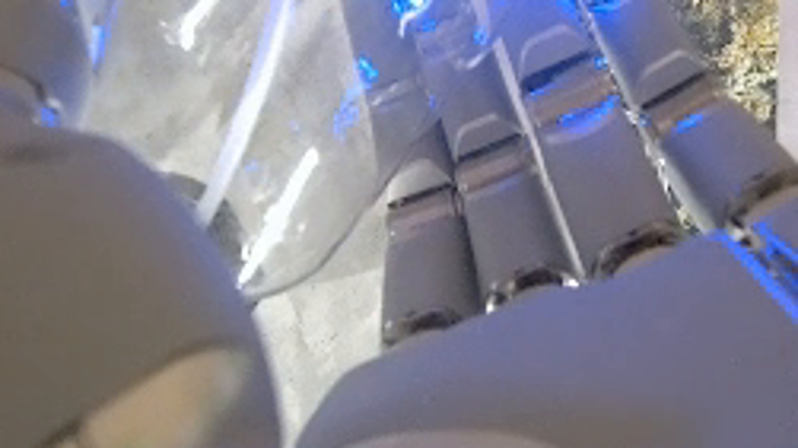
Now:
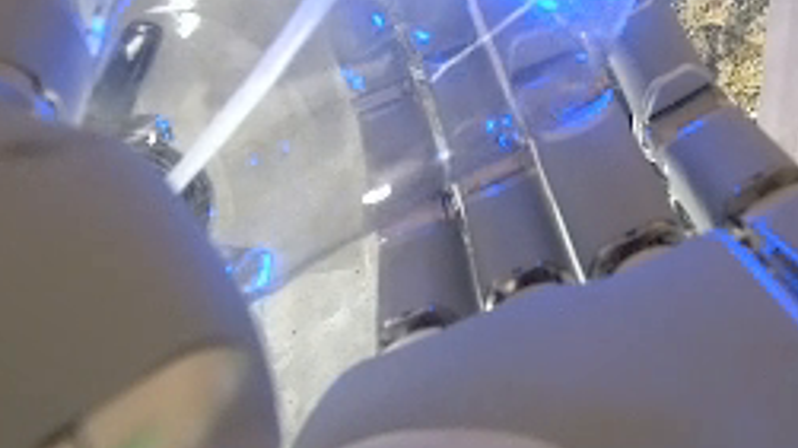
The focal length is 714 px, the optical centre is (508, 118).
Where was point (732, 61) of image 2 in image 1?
[746, 22]
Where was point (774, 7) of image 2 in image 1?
out of view
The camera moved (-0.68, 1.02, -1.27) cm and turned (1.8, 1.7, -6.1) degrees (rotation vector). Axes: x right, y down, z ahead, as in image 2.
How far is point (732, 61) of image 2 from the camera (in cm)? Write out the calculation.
In image 1: (746, 22)
Lens distortion: small
Without the rotation = (746, 22) rotated by (-1.8, -1.7, 6.1) degrees = (730, 70)
Disparity in y = 70 - 61 = 9 px, too small to triangulate
Depth by eye: about 58.9 cm
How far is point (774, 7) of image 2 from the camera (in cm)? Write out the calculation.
In image 1: out of view, so can't triangulate
Depth by eye: about 54.9 cm
